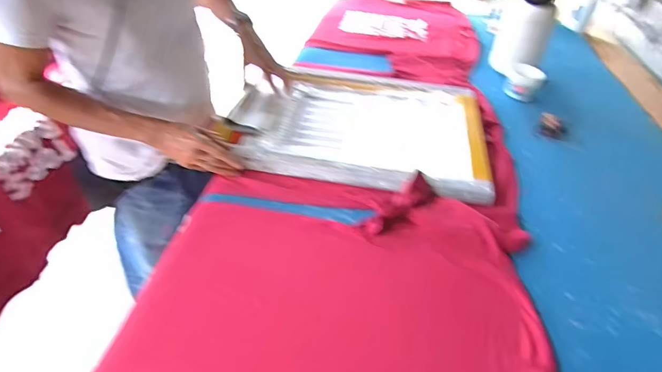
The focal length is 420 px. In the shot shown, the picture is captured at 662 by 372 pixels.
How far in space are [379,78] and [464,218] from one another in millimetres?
578

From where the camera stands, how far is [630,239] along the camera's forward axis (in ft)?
2.595

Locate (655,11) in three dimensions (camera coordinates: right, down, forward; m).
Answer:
(1.286, -0.691, 1.572)

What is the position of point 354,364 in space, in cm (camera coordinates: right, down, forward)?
(3.4, 24.1, 58.5)

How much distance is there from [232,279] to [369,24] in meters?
1.217

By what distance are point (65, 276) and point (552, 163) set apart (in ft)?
4.553

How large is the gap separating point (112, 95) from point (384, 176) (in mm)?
552

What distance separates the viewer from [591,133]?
107.2 centimetres

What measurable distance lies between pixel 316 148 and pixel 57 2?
1.736 ft

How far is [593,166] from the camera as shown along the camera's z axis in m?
0.966

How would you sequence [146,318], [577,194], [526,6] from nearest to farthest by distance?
[146,318] < [577,194] < [526,6]

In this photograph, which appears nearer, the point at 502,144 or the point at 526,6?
the point at 502,144

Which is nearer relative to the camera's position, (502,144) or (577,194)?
(577,194)

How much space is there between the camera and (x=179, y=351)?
0.585 meters

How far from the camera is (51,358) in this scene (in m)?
1.243

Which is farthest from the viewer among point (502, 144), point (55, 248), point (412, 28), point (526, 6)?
point (412, 28)

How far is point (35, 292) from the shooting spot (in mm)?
1230

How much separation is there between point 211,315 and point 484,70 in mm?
1053

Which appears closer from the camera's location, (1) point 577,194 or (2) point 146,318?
(2) point 146,318

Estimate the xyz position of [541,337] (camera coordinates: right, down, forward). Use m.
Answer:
(0.307, 0.221, 0.610)

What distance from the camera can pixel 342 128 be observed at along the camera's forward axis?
1.052m

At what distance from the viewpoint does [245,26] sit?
105.6 cm

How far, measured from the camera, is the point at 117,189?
1012 mm
